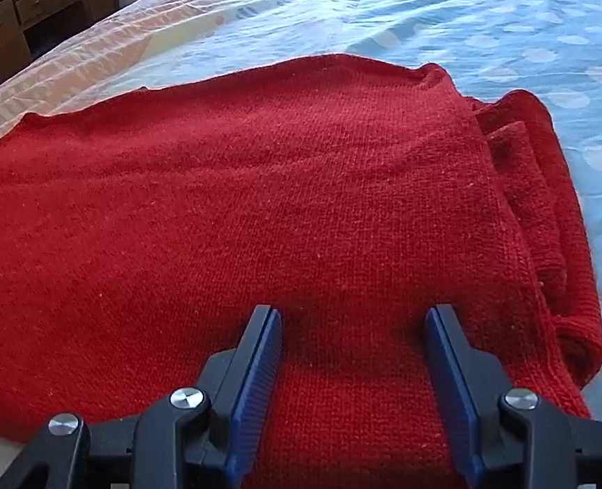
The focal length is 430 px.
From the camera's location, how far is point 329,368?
0.358 ft

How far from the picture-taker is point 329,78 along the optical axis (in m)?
0.242

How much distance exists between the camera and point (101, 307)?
13.3 centimetres

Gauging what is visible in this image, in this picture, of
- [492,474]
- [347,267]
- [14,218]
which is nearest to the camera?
[492,474]

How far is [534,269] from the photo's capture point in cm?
11.5

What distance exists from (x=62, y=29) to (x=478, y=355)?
2.315m

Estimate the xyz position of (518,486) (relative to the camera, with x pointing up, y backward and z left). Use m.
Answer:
(-0.041, -0.056, -0.034)

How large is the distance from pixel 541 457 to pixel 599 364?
6.0 centimetres

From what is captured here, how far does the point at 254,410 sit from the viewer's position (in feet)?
0.280

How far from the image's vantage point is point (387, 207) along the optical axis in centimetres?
14.2

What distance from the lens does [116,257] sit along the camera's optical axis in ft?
0.491

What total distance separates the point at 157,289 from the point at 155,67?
334 millimetres

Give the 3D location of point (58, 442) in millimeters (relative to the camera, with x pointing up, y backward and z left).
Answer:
(-37, -65, 46)

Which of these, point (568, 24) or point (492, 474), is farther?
point (568, 24)

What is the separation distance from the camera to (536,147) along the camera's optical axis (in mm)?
167

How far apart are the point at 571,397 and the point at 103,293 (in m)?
0.143

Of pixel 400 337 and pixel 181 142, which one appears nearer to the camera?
pixel 400 337

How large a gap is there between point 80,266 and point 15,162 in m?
0.145

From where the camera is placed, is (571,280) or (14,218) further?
(14,218)

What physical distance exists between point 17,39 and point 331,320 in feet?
6.137

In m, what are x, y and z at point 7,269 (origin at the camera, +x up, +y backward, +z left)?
(-0.014, -0.154, 0.126)

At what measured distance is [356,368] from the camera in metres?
0.108

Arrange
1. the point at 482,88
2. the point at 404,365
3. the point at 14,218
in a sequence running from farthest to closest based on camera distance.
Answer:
the point at 482,88 → the point at 14,218 → the point at 404,365
